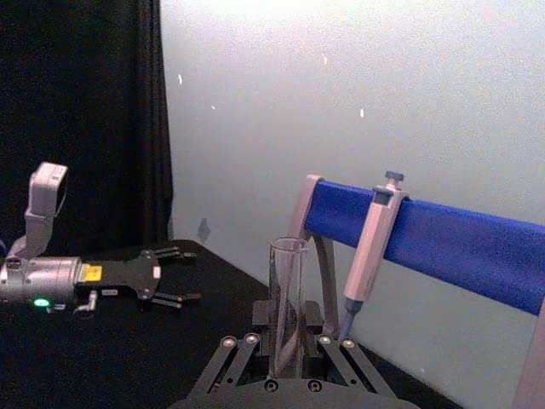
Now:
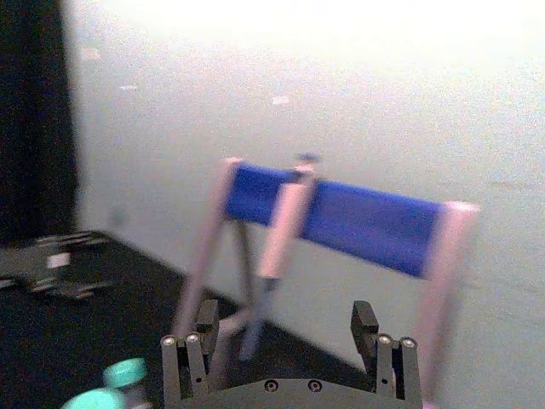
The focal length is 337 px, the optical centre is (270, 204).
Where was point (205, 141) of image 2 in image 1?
[285, 156]
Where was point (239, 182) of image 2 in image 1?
[320, 199]
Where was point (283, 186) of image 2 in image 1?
[367, 206]
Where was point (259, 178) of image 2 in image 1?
[340, 196]
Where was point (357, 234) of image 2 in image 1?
[451, 260]
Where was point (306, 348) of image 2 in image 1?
[392, 374]
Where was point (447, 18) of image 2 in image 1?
out of view
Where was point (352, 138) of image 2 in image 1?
[443, 149]
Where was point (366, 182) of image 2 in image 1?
[461, 197]
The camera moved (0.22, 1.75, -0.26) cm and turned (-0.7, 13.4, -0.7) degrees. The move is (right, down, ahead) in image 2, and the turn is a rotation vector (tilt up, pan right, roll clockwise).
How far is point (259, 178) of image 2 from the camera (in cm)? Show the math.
Match in image 1: (340, 196)
Lens distortion: small
Without the rotation = (340, 196) rotated by (0.7, -13.4, 0.7) degrees = (260, 192)
Disparity in y = 192 - 178 = 14 px
Pixels from centre = 192 - 204 = -12 px
Depth = (focal length * move down - pixels from centre * move ahead) / disparity = (337 * 1.75 - (-12) * (-0.26)) / 14 = (589.75 - 3.12) / 14 = 586.63 / 14 = 41.9 cm
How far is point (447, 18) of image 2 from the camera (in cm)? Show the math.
Match in image 1: out of view, so can't triangulate
Depth by eye ≈ 36.1 cm
